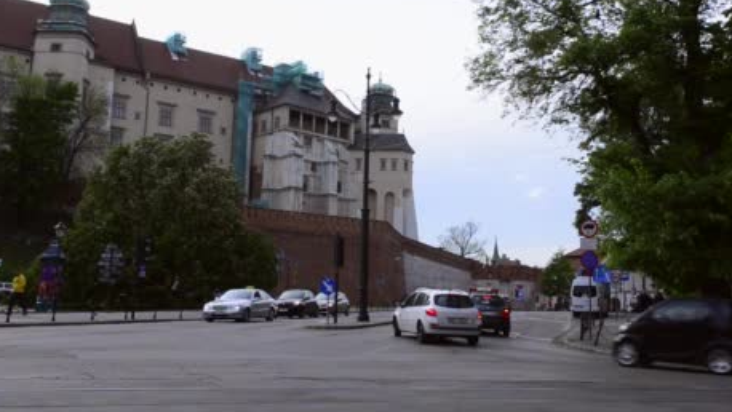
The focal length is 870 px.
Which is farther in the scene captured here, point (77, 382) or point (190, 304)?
point (190, 304)

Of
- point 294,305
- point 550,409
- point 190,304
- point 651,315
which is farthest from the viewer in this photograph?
point 190,304

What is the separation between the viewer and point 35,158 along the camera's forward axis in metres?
76.2

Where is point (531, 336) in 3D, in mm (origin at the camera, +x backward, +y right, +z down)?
(-31914, 6098, 4801)

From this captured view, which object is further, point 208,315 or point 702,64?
point 208,315

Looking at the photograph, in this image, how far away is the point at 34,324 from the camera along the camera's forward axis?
28.5m

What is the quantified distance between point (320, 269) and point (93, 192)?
24.9 metres

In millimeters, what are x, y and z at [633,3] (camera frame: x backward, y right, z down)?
(-23655, 7339, -5542)

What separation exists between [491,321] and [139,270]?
15.9 metres

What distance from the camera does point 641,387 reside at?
47.6ft

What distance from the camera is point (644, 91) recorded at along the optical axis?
24.1 m

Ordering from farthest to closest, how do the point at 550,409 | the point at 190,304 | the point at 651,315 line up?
1. the point at 190,304
2. the point at 651,315
3. the point at 550,409

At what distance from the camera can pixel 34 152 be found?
249ft

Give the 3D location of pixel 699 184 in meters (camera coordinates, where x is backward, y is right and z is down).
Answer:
(-21.61, 8.34, -0.54)

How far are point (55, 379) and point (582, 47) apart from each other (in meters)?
16.7

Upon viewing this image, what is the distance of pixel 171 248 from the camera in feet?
179

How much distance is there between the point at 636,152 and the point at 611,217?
3128mm

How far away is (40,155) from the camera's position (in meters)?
76.2

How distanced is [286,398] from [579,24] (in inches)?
705

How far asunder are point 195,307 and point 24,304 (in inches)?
714

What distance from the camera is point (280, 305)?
147 feet

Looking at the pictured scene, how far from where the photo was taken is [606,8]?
25796 millimetres

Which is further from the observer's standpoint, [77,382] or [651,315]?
[651,315]
